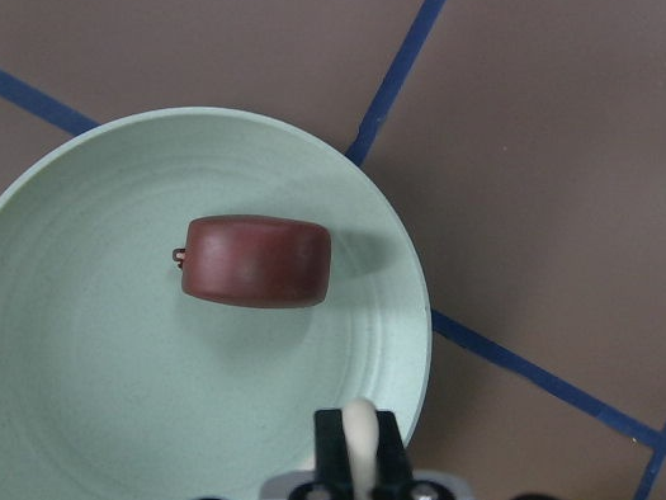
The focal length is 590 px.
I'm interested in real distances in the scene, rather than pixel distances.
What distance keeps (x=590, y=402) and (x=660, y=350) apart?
0.181ft

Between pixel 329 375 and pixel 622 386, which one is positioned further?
pixel 622 386

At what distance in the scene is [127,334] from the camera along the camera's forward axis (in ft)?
0.81

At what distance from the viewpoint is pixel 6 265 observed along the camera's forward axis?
222mm

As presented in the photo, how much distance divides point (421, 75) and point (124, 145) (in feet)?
0.48

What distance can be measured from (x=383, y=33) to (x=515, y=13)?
0.250 feet

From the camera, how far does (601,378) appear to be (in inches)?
13.05

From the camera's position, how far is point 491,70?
304 millimetres

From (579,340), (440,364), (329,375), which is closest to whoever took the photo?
(329,375)

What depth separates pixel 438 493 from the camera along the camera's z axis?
115 millimetres

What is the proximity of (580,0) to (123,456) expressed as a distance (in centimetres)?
32.3

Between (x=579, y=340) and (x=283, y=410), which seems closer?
(x=283, y=410)

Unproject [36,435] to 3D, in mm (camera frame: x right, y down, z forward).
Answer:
(-120, 75, 234)

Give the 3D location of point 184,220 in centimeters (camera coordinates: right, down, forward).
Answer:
(-6.5, -1.3, 25.3)

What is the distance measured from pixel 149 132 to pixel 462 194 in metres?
0.16

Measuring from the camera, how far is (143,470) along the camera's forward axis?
250mm

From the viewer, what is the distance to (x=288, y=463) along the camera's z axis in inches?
10.58

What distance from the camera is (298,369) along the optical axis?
10.67 inches

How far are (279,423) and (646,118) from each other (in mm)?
261

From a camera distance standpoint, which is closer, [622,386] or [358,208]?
[358,208]

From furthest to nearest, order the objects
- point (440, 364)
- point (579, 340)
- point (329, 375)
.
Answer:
point (579, 340) > point (440, 364) > point (329, 375)

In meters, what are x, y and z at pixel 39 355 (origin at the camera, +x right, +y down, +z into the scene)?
(-0.119, 0.043, 0.234)

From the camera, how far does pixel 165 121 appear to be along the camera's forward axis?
229mm
